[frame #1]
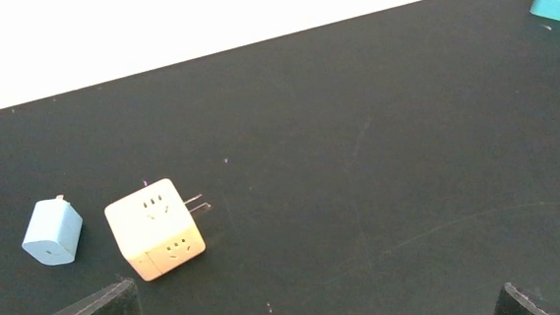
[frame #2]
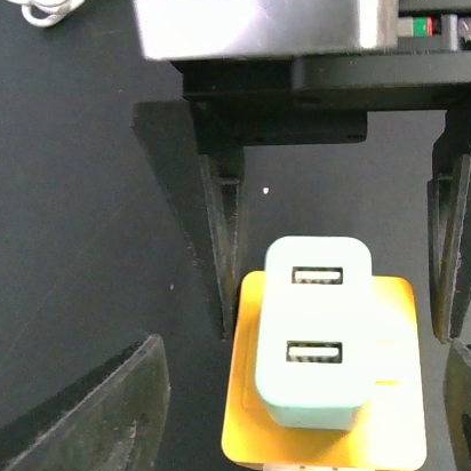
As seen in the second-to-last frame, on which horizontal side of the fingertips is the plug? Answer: Left
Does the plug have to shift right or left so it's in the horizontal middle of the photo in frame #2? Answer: Left
